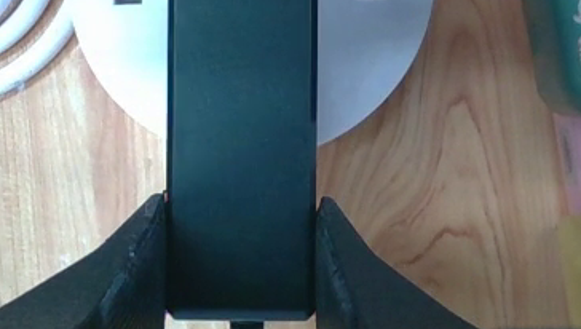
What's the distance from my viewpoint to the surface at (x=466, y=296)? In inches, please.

8.5 inches

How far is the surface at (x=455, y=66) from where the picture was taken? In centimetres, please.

21.1 centimetres

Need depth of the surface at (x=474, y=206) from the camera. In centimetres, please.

21.3 centimetres

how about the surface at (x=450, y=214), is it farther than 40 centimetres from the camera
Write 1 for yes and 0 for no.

0

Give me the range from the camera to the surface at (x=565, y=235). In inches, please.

7.2 inches

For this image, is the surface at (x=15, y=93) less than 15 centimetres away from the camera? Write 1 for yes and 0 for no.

0

